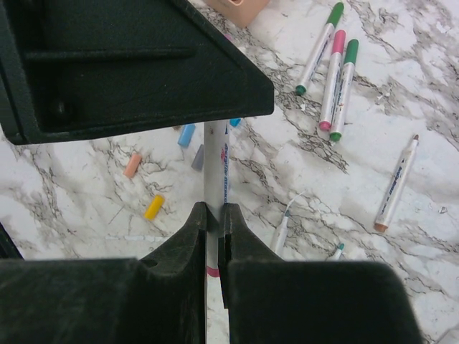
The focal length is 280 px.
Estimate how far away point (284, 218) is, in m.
0.31
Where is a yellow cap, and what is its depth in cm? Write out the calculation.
Pixel: (158, 201)
Edge pixels: (147, 219), (161, 195)
Apparent span = √((161 − 147)² + (219 − 195)²) = 28 px
True span ≈ 3.3 cm
Depth = focal length × true span ÷ apparent span = 280 × 3.3 ÷ 28 = 33.0 cm
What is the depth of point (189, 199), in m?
0.34
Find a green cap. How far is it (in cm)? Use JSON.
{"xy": [353, 46], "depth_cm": 32.8}
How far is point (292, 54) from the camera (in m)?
0.35
